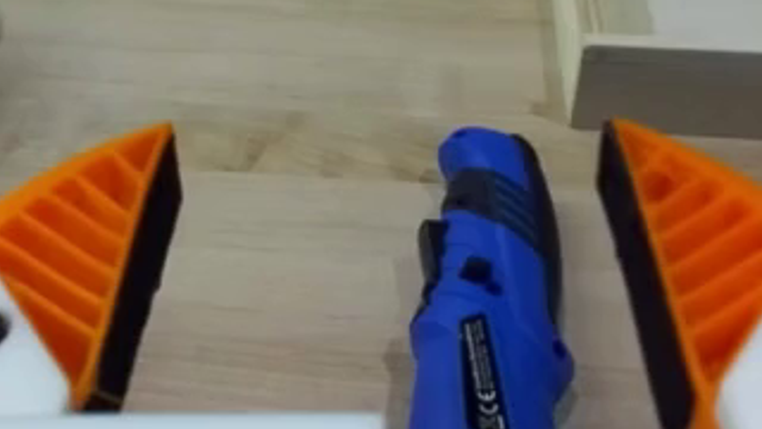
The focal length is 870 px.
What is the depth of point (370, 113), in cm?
43.9
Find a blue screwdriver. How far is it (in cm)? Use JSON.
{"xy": [489, 320], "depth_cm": 29.1}
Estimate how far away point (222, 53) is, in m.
0.478
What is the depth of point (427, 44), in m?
0.485
